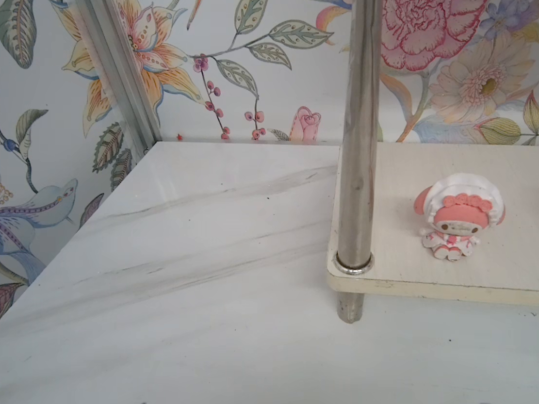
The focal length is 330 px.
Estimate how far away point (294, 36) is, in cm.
47.1
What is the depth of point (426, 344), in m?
0.27
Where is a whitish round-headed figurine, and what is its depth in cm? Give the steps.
Position in the image: (460, 204)
Opposite edges: (423, 246), (487, 179)
Span in the image = sqrt((487 - 423)^2 + (246 - 179)^2) = 93 px
True span ≈ 6.4 cm
Depth = focal length * true span / span in the image = 330 * 6.4 / 93 = 22.7 cm
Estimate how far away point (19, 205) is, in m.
0.38
